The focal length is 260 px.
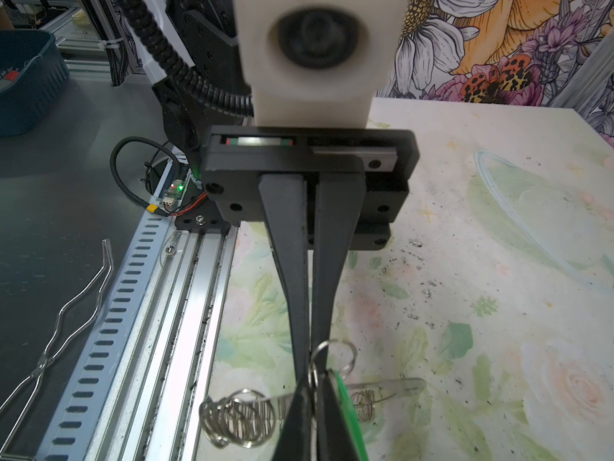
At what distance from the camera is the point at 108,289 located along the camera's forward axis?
30.1 centimetres

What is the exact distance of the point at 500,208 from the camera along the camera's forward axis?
401 millimetres

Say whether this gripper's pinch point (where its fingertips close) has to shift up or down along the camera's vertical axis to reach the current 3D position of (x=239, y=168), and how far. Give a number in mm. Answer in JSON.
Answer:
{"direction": "up", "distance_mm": 79}

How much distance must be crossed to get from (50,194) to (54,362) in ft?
0.779

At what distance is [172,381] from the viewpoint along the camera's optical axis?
251 mm

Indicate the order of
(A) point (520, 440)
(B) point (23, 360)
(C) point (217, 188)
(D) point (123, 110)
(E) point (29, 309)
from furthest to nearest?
(D) point (123, 110) > (E) point (29, 309) > (B) point (23, 360) > (A) point (520, 440) > (C) point (217, 188)

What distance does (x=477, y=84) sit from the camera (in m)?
0.612

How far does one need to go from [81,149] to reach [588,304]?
76.3 cm

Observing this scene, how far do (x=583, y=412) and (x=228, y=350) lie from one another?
0.363 m

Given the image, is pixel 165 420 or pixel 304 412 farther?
pixel 165 420

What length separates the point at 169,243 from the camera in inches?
13.41

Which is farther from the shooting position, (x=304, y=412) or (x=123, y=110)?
(x=123, y=110)

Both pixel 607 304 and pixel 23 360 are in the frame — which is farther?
pixel 607 304

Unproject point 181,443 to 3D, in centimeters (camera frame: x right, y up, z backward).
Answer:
(-11.1, -17.6, -22.4)

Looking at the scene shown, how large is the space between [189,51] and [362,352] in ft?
0.981

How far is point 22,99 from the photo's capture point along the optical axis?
1.400 feet

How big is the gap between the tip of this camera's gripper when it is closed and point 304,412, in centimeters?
2.4

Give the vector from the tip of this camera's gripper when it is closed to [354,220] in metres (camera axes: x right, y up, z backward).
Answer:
(0.017, 0.058, -0.017)

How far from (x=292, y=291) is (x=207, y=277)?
24.5cm

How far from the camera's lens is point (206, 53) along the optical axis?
19.8cm

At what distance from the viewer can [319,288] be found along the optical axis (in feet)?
0.339

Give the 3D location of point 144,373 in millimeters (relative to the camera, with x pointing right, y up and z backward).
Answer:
(-159, -131, -252)

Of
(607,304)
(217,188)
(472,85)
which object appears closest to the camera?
(217,188)

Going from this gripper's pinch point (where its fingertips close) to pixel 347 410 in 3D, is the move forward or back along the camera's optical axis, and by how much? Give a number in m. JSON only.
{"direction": "back", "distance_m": 0.020}

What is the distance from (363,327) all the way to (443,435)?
4.44 inches

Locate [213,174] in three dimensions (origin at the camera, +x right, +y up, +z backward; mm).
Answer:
(-41, 23, -116)

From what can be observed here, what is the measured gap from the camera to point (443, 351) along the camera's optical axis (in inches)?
10.70
